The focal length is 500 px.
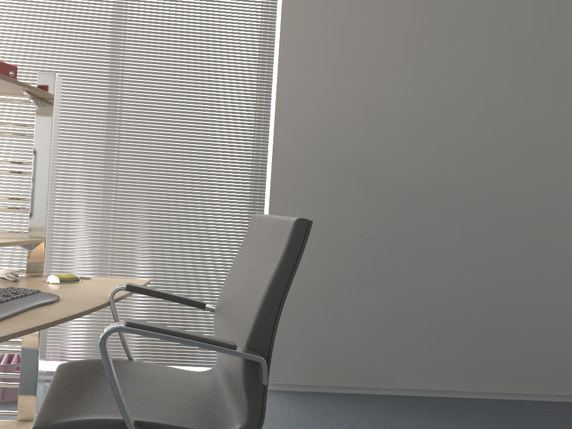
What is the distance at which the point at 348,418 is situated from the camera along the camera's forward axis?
102 inches

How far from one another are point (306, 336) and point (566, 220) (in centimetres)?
176

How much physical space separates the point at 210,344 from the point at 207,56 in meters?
2.22

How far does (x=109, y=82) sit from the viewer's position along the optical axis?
2.94 metres

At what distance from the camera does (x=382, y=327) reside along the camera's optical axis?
3.00 m

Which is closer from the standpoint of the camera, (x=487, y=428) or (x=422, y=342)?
(x=487, y=428)

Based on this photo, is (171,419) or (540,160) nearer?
(171,419)

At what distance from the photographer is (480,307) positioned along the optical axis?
3.04 meters

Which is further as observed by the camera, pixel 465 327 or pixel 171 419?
pixel 465 327

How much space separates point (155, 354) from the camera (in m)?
2.98

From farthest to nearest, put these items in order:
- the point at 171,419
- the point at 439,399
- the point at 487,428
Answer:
the point at 439,399 → the point at 487,428 → the point at 171,419

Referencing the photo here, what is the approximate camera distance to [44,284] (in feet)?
6.09

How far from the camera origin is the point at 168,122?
9.74 feet

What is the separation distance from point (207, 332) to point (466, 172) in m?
1.85

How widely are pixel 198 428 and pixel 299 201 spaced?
185 centimetres

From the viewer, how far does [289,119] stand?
295 cm

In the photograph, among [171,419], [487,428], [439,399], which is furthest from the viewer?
[439,399]

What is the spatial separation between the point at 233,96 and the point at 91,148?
89 cm

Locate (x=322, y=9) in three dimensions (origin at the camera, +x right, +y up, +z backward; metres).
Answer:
(0.22, 1.22, -2.96)

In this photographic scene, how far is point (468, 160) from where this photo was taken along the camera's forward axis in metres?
3.03

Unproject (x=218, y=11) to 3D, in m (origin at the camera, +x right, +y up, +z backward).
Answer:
(-0.41, 1.22, -2.98)

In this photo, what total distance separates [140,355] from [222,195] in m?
1.08

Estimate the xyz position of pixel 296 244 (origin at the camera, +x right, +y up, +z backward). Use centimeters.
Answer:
(3, -8, -129)
